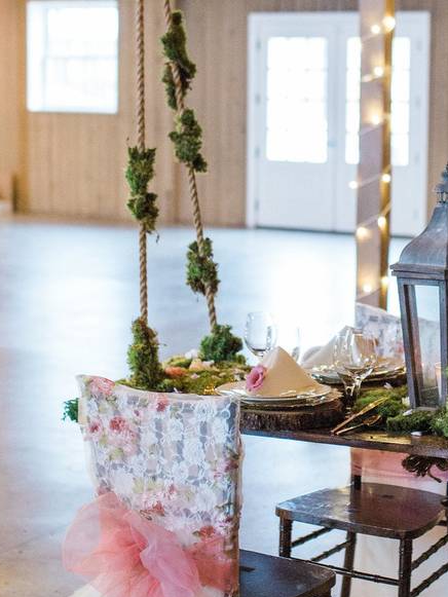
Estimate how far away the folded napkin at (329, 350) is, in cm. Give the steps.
Edges: (299, 361), (352, 327)
Actual size ≈ 15.4 cm
Apparent size = √((352 − 299)² + (361 − 327)²) = 63 px
Focal length ≈ 1270 px
Distance from the camera = focal length × actual size / apparent size = 1270 × 15.4 / 63 = 310.4 cm
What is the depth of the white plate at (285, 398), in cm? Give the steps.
Edges: (216, 391), (338, 394)
Actual size ≈ 26.6 cm
Apparent size = √((338 − 216)² + (394 − 391)²) = 122 px
Distance from the camera = focal length × actual size / apparent size = 1270 × 26.6 / 122 = 276.9 cm
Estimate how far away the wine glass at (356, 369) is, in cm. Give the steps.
Edges: (351, 326), (351, 403)
Actual size ≈ 18.0 cm
Apparent size = 403 − 326 = 77 px
Distance from the camera = focal length × actual size / apparent size = 1270 × 18.0 / 77 = 296.9 cm
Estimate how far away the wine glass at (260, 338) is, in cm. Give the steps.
Edges: (259, 311), (259, 359)
Actual size ≈ 11.5 cm
Apparent size = 359 − 311 = 48 px
Distance from the camera = focal length × actual size / apparent size = 1270 × 11.5 / 48 = 304.3 cm
